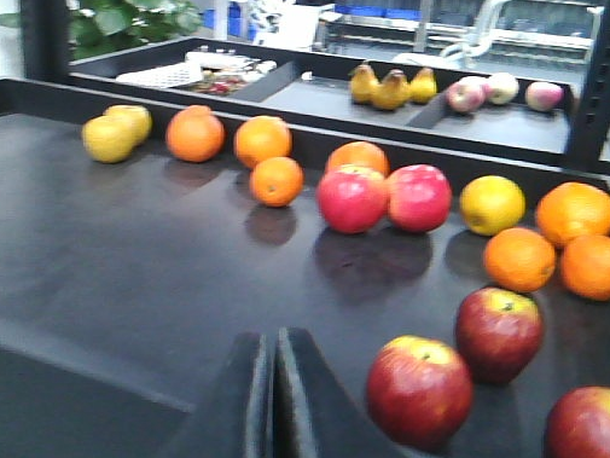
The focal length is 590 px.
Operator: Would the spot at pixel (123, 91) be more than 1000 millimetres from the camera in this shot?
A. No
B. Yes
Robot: B.
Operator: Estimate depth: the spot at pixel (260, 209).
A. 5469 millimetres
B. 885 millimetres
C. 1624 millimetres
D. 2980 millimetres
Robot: B.
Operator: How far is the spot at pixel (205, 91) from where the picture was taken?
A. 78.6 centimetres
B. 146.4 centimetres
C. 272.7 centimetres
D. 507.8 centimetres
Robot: B.
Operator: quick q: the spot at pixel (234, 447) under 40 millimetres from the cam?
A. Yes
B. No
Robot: B.
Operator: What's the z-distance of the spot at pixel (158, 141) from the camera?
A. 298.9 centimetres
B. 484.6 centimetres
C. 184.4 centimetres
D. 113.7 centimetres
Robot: D.
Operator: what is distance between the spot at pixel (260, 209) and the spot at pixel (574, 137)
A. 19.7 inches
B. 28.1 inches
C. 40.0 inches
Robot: A.
